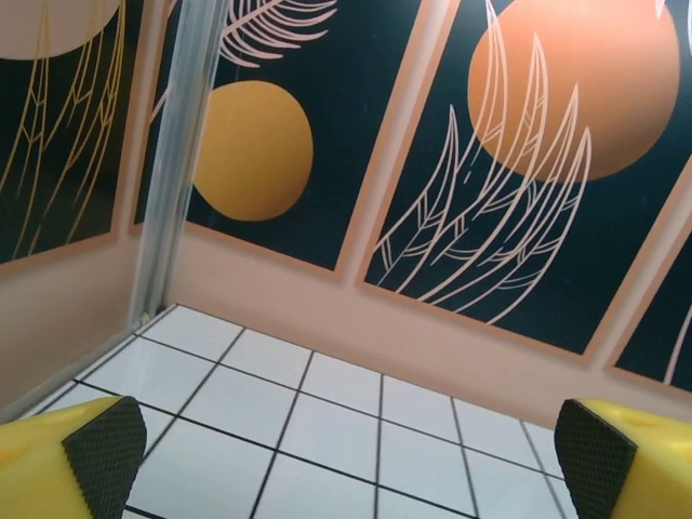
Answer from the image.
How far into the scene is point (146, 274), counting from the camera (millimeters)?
565 mm.
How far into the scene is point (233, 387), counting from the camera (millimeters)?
466 mm.
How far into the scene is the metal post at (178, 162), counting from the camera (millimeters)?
537 mm.
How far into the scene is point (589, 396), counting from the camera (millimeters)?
576 mm.
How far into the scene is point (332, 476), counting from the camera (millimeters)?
392 mm.
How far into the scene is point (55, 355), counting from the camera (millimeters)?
425 mm.
